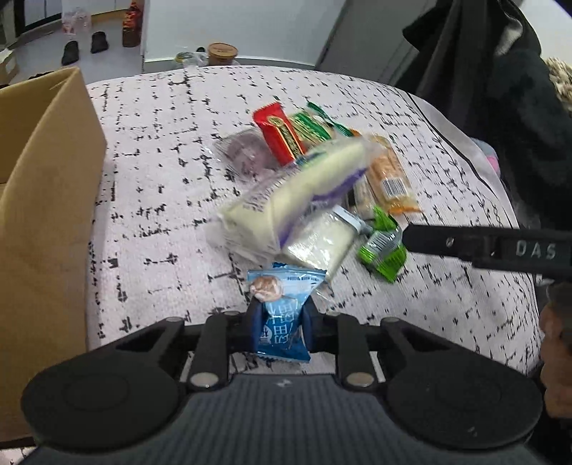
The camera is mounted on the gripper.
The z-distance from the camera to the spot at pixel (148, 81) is 24.7 cm.
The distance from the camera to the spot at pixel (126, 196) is 18.4 cm.
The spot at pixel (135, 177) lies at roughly 19.4 cm from the camera.
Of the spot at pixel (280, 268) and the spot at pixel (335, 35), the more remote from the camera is the spot at pixel (335, 35).
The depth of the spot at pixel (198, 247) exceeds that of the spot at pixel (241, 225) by 3.1 cm.
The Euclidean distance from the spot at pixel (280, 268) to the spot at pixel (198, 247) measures 6.6 cm.
